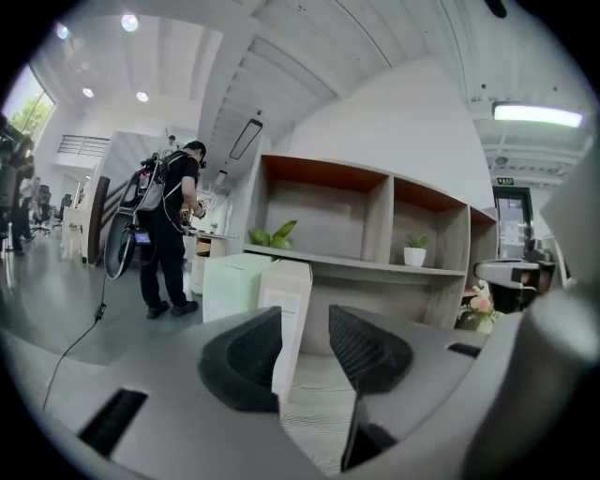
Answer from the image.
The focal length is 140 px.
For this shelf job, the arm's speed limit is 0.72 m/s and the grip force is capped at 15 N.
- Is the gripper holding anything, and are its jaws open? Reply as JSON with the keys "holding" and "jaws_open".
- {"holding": null, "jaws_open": true}
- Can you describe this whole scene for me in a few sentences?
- A gripper with two dark jaws points towards a wooden shelf unit with potted greenery, with pale boxes standing in front of it. To the left, a person in dark clothes and a cap stands wearing gear on their back, in a bright room with a white ceiling. The view is a round fisheye image with dark corners.
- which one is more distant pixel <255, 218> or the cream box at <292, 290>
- Pixel <255, 218>
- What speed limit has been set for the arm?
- The arm's speed limit is 0.72 m/s.
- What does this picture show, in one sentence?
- It is a fisheye view from a gripper facing a wooden shelf and some pale boxes in a bright indoor space, with a person standing nearby.
